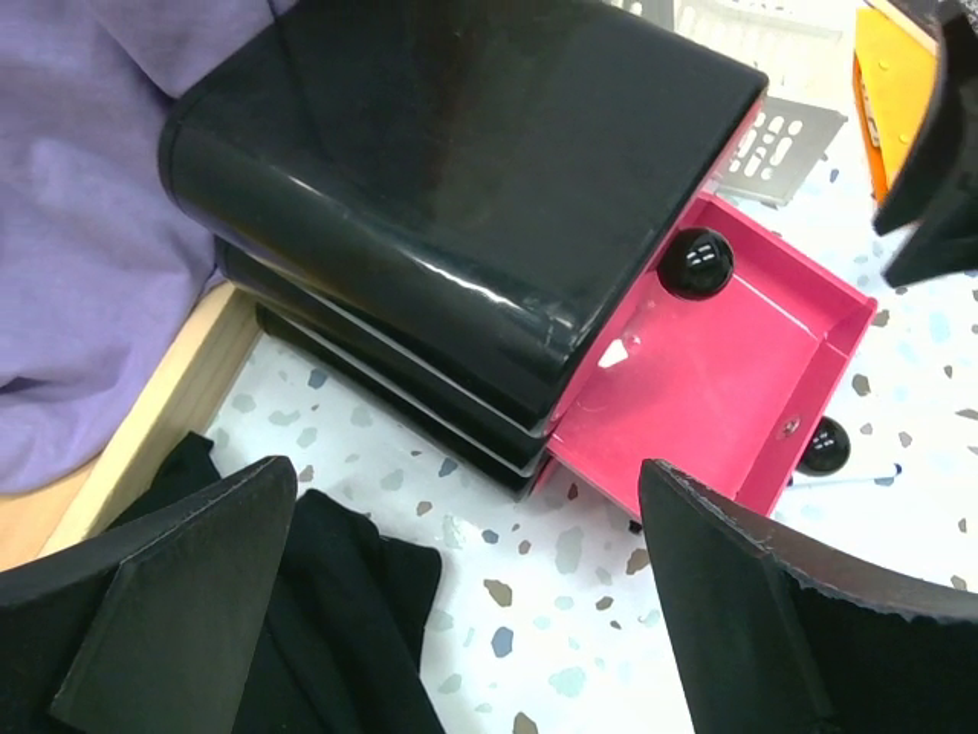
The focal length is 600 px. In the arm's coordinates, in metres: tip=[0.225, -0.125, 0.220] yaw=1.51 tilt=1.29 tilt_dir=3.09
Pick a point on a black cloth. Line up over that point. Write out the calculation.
Black cloth: at (338, 653)
Spot straight below the gripper: (482, 575)
Gap right in the picture ≈ -0.062 m
Gap up in the picture ≈ -0.042 m
Picture right, in the arm's axes = (cos(yaw), sin(yaw)) = (cos(1.51), sin(1.51)) = (0.061, 0.998)
Picture up, in the arm's axes = (-sin(yaw), cos(yaw)) = (-0.998, 0.061)
Move = gap right × picture right + gap up × picture up = -0.062 × (0.061, 0.998) + (-0.042) × (-0.998, 0.061) = (0.038, -0.064) m
New position = tip + move = (0.225, -0.125) + (0.038, -0.064) = (0.263, -0.189) m
Length of the move = √(0.038² + (-0.064)²) = 0.074 m
Lined up to begin with (within 0.02 m)? 0.074 ≥ 0.02, so no
